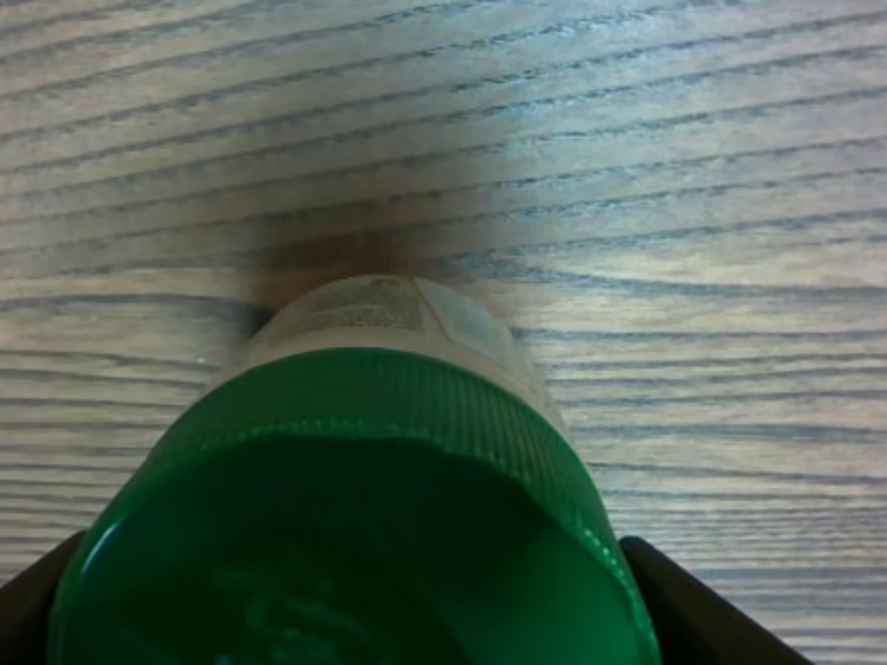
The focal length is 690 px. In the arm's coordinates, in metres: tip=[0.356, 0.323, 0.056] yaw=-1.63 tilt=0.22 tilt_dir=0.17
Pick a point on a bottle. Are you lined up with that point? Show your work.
Bottle: at (350, 553)
Spot straight below the gripper: (374, 573)
Offset right in the picture: about -0.001 m
Offset up in the picture: about 0.016 m
Picture right, in the arm's axes = (cos(yaw), sin(yaw)) = (cos(-1.63), sin(-1.63)) = (-0.059, -0.998)
Picture up, in the arm's axes = (-sin(yaw), cos(yaw)) = (0.998, -0.059)
Move = offset right * picture right + offset up * picture up = -0.001 * (-0.059, -0.998) + 0.016 * (0.998, -0.059) = (0.016, 0.000) m
New position = tip + move = (0.356, 0.323) + (0.016, 0.000) = (0.372, 0.323) m
Length of the move = sqrt(0.016^2 + 0.000^2) = 0.016 m
Lined up (within 0.02 m)? 0.016 < 0.02, so yes
